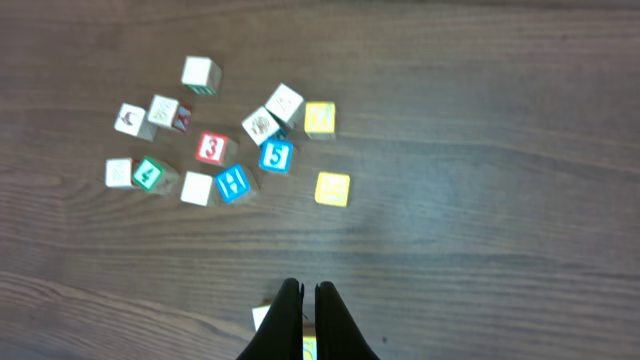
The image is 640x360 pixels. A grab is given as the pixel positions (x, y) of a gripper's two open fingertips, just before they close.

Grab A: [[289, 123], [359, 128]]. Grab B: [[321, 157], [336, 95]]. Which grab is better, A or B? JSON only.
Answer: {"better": "B", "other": "blocked"}

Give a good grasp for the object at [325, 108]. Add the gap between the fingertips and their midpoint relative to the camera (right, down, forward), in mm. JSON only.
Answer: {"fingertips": [[304, 142], [341, 108]], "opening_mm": 53, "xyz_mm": [6, -56, 346]}

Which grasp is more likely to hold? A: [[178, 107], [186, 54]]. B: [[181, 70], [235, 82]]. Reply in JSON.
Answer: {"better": "B", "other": "misses"}

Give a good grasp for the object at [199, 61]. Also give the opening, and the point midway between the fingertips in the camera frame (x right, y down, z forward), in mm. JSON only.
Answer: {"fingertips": [[195, 100], [217, 59]], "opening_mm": 55, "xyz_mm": [-129, -115, 377]}

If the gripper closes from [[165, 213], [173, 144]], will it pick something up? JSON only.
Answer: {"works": true}

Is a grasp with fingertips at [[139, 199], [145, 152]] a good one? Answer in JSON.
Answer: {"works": true}

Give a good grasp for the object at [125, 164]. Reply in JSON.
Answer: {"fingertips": [[143, 198], [153, 152]]}

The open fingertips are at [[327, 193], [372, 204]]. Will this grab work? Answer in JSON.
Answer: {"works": false, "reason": "finger_hits_object"}

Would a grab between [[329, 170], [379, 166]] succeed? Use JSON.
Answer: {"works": false, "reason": "finger_hits_object"}

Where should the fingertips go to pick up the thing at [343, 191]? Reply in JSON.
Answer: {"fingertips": [[310, 187], [360, 195]]}

